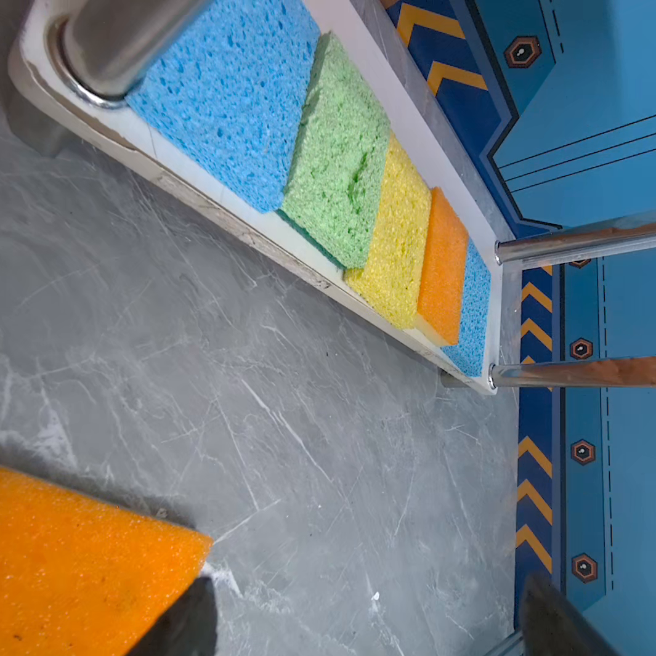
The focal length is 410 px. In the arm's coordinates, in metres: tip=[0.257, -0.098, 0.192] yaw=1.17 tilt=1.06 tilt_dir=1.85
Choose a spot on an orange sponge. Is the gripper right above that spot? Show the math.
Orange sponge: pixel (31, 570)
Spot straight below the gripper: (71, 510)
Offset right in the picture ≈ -0.014 m
Offset up in the picture ≈ -0.021 m
Picture right, in the arm's axes = (cos(yaw), sin(yaw)) = (cos(1.17), sin(1.17)) = (0.390, 0.921)
Picture up, in the arm's axes = (-sin(yaw), cos(yaw)) = (-0.921, 0.390)
Move = offset right * picture right + offset up * picture up = -0.014 * (0.390, 0.921) + (-0.021) * (-0.921, 0.390) = (0.014, -0.021) m
Target = tip + move = (0.257, -0.098) + (0.014, -0.021) = (0.271, -0.119) m
Distance to move = sqrt(0.014^2 + (-0.021)^2) = 0.025 m
Lined up (within 0.02 m)? 0.025 >= 0.02, so no
